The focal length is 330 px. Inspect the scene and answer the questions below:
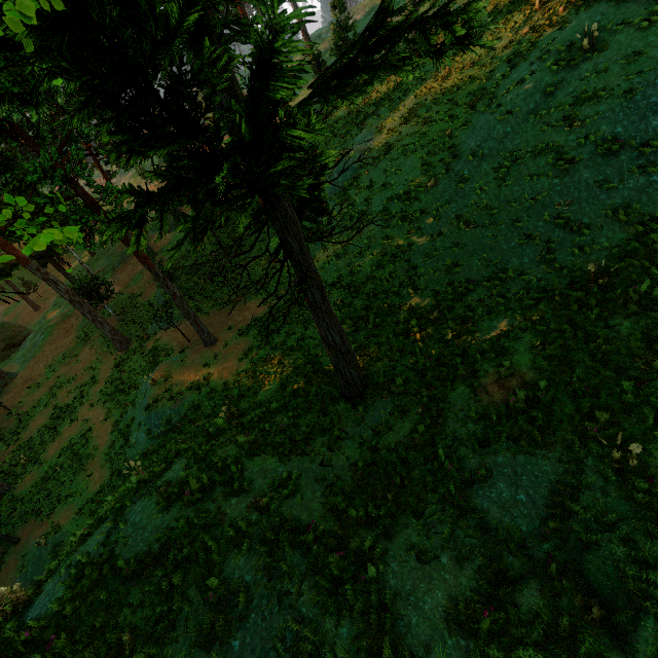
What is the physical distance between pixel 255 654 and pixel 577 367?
8.89 m

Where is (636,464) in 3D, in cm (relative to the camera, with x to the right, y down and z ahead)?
(556, 244, 594)

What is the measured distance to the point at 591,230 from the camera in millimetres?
10492

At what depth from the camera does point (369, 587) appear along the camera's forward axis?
18.6ft

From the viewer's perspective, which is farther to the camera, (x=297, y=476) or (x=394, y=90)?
(x=394, y=90)

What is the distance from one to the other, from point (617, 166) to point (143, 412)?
2295cm

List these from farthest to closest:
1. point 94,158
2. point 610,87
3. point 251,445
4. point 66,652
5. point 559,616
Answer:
point 94,158 > point 610,87 > point 251,445 > point 66,652 > point 559,616

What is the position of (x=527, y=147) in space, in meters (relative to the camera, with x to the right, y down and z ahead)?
(7.74, -7.06, 12.80)

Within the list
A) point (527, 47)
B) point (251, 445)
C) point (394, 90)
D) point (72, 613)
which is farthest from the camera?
point (394, 90)

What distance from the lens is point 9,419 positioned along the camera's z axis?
25953mm

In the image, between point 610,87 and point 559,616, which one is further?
point 610,87

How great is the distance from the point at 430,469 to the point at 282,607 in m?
4.46

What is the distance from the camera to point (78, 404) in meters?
24.6

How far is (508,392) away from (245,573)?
7.45 meters

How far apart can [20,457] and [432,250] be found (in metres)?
29.5

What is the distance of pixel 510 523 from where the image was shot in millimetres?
6453

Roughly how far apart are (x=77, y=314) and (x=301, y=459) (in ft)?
119

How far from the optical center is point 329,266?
19469 mm

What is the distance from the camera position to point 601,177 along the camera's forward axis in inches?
425

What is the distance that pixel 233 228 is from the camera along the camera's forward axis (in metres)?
30.4

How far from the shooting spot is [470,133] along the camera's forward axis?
16.0m

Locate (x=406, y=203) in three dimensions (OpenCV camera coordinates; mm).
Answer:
(3937, -6388, 16688)

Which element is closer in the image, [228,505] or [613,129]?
[228,505]
